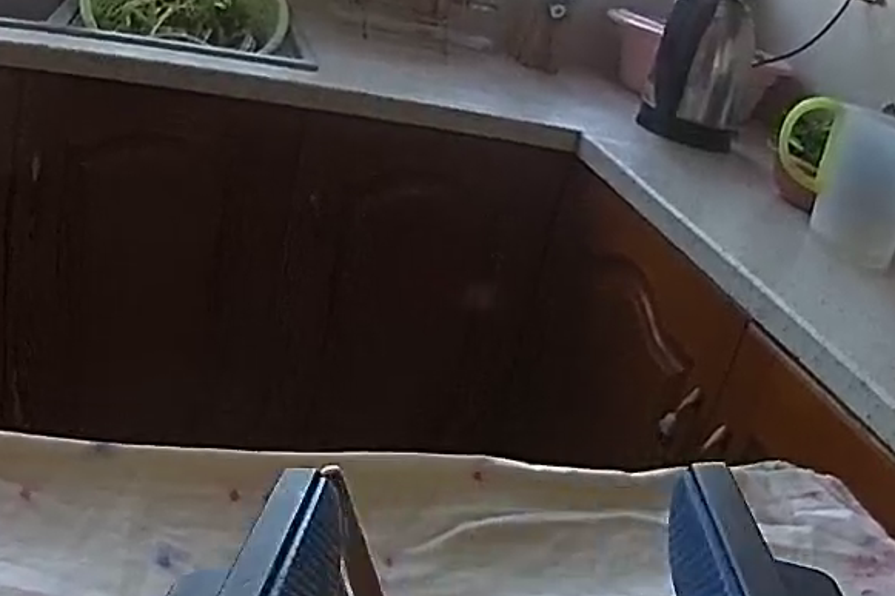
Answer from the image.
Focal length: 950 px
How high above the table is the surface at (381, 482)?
15 millimetres
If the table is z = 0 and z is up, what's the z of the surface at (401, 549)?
0 millimetres
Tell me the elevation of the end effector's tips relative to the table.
247 millimetres
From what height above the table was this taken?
329 millimetres
